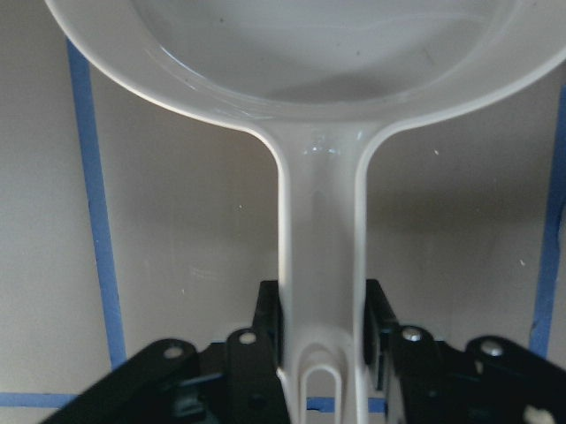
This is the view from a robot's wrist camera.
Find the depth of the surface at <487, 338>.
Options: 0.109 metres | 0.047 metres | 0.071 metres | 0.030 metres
0.109 metres
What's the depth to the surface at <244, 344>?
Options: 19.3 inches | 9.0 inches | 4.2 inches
4.2 inches
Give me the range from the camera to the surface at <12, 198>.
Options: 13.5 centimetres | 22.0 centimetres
22.0 centimetres
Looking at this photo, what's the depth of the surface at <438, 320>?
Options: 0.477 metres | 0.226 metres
0.226 metres
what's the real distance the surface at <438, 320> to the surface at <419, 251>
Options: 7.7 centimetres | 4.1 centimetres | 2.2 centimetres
4.1 centimetres
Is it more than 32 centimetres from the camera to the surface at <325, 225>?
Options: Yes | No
No
